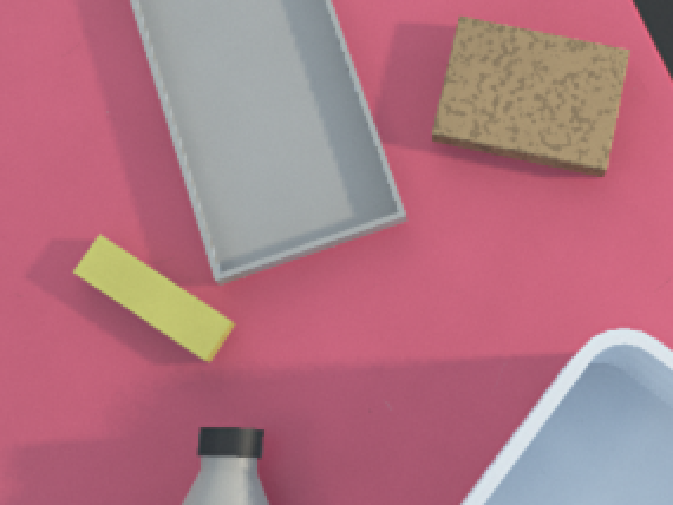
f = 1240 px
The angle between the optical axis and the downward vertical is 12 degrees.
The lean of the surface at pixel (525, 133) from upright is 90 degrees.
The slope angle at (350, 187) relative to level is 0 degrees.
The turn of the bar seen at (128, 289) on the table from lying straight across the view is 34 degrees.
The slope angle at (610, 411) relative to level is 0 degrees.
